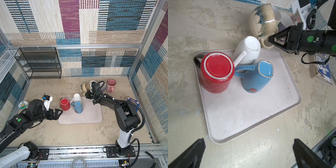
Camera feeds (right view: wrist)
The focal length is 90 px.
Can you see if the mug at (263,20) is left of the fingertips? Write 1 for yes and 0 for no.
0
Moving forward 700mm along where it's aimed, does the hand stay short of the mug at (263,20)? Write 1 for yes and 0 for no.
0
